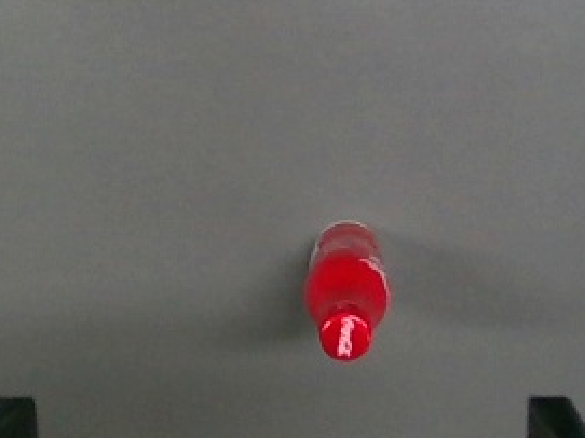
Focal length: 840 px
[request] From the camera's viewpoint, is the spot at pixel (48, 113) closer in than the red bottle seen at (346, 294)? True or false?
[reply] False
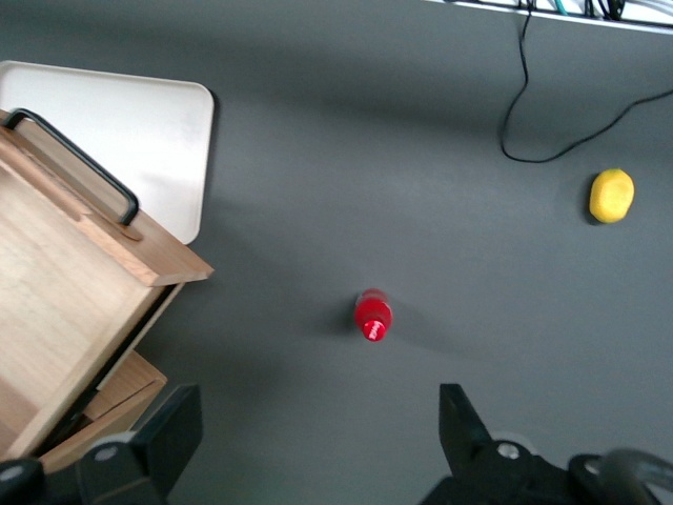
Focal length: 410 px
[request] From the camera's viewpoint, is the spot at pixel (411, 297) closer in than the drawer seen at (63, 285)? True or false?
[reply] False
